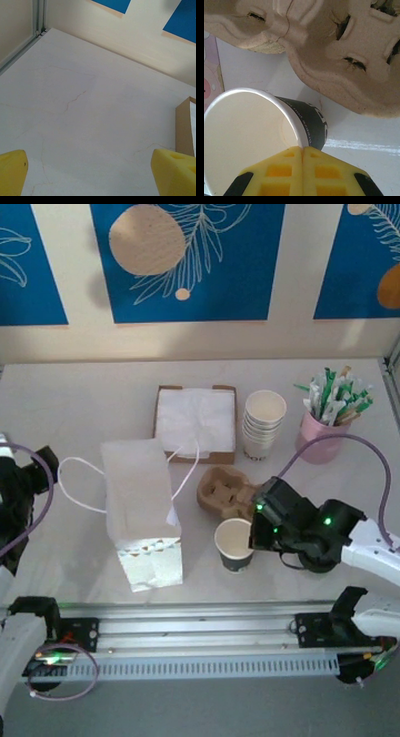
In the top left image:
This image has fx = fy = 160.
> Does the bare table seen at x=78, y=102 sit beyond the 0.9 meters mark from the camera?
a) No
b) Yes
a)
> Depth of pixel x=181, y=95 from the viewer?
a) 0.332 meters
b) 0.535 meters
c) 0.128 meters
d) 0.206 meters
b)
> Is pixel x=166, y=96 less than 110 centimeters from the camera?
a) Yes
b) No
a)
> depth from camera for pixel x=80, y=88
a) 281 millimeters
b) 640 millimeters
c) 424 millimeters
c)
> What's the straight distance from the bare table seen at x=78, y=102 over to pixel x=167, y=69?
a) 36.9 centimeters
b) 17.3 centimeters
a)
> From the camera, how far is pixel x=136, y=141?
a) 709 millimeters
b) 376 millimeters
b)
